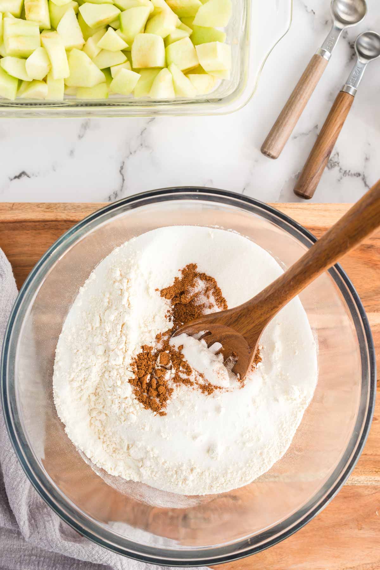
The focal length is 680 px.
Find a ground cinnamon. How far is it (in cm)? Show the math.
Pixel: (169, 358)
Endpoints: (150, 409), (203, 273)
Apparent size = √((203 - 150)² + (409 - 273)²) = 146 px
True size ≈ 9.7 cm
Distance = focal length · true size / apparent size = 680 · 9.7 / 146 = 45.2 cm
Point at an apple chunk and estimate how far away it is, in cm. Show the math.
Pixel: (56, 54)
Endpoints: (48, 32), (64, 79)
Apparent size = √((64 - 48)² + (79 - 32)²) = 50 px
True size ≈ 3.5 cm
Distance = focal length · true size / apparent size = 680 · 3.5 / 50 = 47.6 cm
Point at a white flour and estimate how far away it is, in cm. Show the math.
Pixel: (192, 415)
Endpoints: (119, 249), (237, 486)
Apparent size = √((237 - 119)² + (486 - 249)²) = 265 px
True size ≈ 17.6 cm
Distance = focal length · true size / apparent size = 680 · 17.6 / 265 = 45.2 cm
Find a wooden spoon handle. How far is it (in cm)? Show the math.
Pixel: (323, 147)
Endpoints: (300, 197), (347, 93)
Apparent size = √((347 - 300)² + (197 - 93)²) = 114 px
True size ≈ 8.5 cm
Distance = focal length · true size / apparent size = 680 · 8.5 / 114 = 50.7 cm
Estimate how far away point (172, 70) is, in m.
0.48
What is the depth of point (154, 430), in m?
0.44
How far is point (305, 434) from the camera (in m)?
0.47
